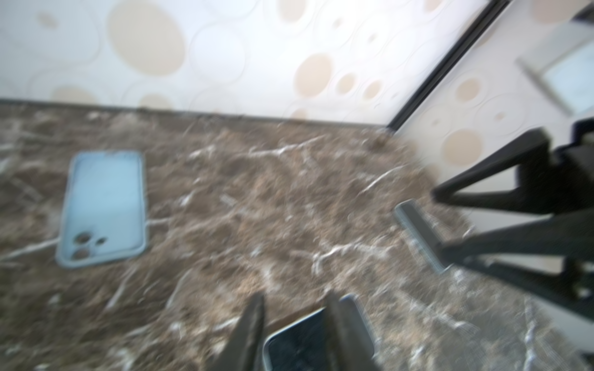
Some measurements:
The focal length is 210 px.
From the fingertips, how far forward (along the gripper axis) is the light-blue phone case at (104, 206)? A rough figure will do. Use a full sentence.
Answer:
The gripper's remaining advance to be level with the light-blue phone case at (104, 206) is 16 centimeters.
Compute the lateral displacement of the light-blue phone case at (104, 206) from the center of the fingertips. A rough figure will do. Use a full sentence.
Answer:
Lining my fingers up with the light-blue phone case at (104, 206) takes a sideways move of 23 centimeters left.
